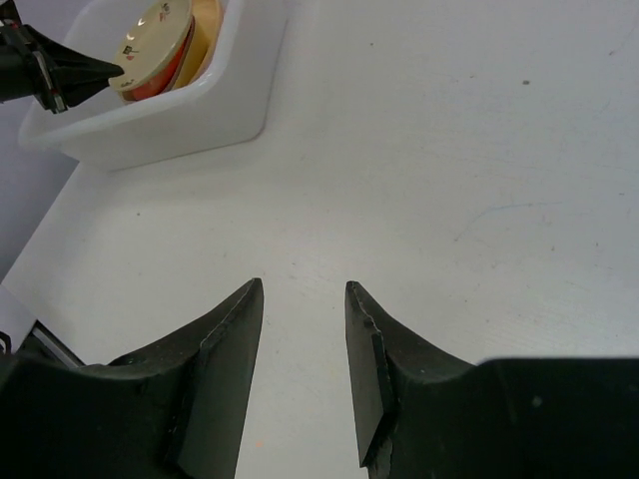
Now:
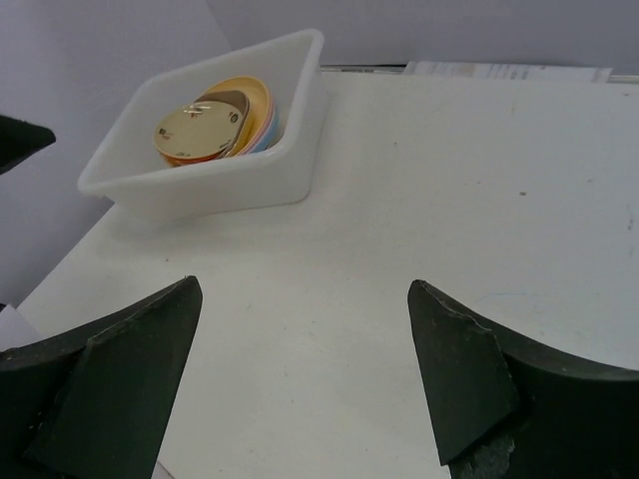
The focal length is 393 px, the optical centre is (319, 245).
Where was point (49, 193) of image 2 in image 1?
[4, 156]
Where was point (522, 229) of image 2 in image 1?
[526, 126]
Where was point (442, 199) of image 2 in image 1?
[429, 102]
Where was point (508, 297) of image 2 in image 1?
[511, 211]
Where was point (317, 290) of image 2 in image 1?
[294, 228]
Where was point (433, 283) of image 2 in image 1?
[423, 205]
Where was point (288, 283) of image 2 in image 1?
[263, 224]
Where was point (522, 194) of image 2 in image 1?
[525, 82]
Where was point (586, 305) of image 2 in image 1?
[606, 210]
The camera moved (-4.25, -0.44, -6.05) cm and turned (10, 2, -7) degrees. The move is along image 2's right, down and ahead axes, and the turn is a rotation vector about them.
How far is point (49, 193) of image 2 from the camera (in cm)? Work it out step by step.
Same point in image 1: (4, 156)
Lens distortion: small
Corrected for the turn = (4, 156) rotated by (-10, -2, 7) degrees = (1, 186)
Parallax in x = 1 - 49 = -48 px
Pixels from centre = 1 - 319 = -318 px
Depth = (focal length × move right - pixels from centre × move ahead) / parallax = (393 × (-4.25) - (-318) × (-6.05)) / (-48) = (-1670.25 - 1923.9) / (-48) = -3594.15 / (-48) = 74.9 cm
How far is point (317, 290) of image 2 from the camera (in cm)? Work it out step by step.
Same point in image 1: (294, 228)
Lens distortion: small
Corrected for the turn = (294, 228) rotated by (-10, -2, 7) degrees = (278, 293)
Parallax in x = 278 - 317 = -39 px
Pixels from centre = 278 - 319 = -41 px
Depth = (focal length × move right - pixels from centre × move ahead) / parallax = (393 × (-4.25) - (-41) × (-6.05)) / (-39) = (-1670.25 - 248.05) / (-39) = -1918.3 / (-39) = 49.2 cm
